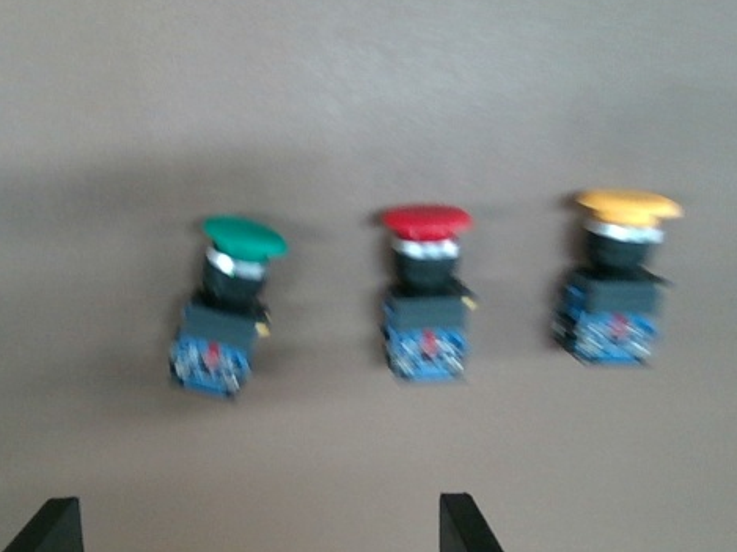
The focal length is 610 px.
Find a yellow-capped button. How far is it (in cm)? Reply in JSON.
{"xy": [613, 206], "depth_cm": 26.5}
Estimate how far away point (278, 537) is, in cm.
32.6
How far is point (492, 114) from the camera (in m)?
0.274
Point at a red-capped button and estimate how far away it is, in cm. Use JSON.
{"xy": [414, 222], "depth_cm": 26.2}
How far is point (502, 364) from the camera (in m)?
0.305
